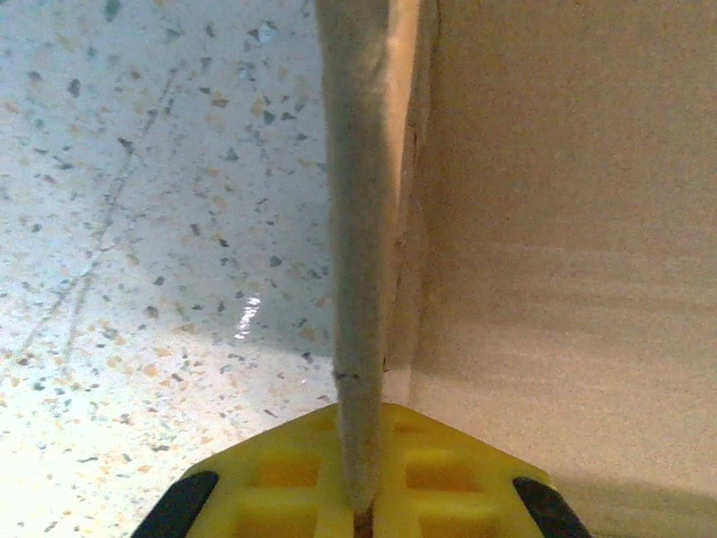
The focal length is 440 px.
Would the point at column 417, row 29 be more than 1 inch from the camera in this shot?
Yes.

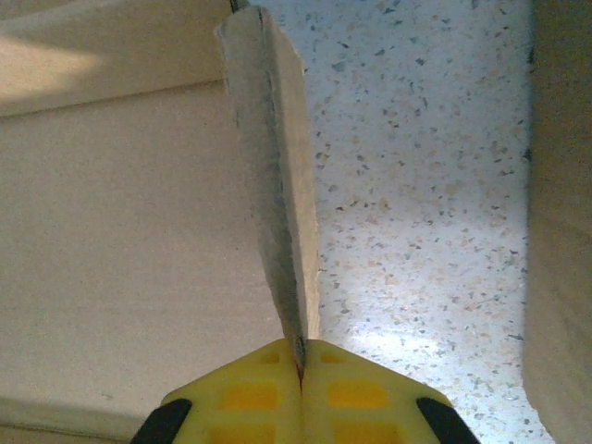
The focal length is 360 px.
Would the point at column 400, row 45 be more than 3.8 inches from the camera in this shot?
Yes.

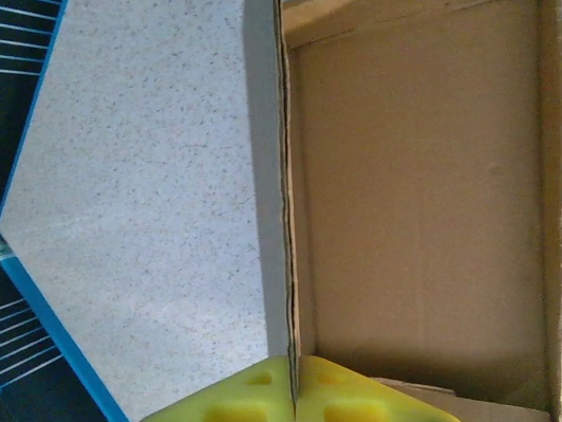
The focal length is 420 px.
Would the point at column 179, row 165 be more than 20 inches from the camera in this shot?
No.

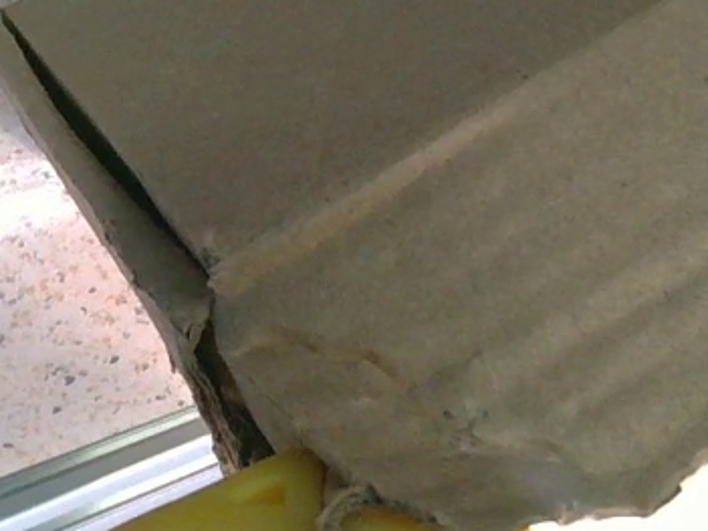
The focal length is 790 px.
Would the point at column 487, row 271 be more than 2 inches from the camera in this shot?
Yes.

